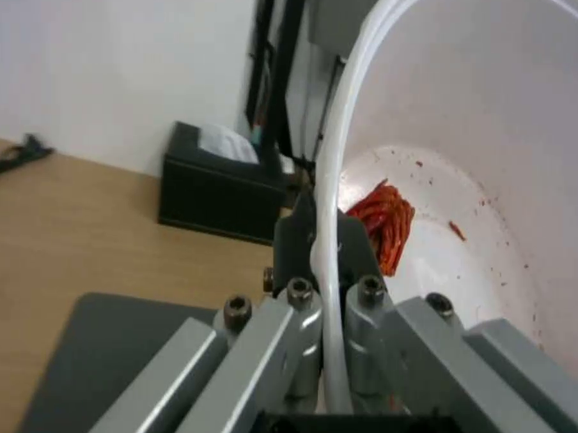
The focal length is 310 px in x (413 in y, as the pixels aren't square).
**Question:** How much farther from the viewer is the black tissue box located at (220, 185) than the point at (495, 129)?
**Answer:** Depth difference is 0.287 m.

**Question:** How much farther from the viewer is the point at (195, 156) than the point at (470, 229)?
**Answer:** Depth difference is 0.277 m.

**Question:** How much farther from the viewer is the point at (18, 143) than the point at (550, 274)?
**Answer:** Depth difference is 0.335 m.

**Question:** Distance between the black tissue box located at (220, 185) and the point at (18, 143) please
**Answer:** ~0.385 m

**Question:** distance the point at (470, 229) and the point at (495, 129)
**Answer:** About 0.055 m, straight-line.

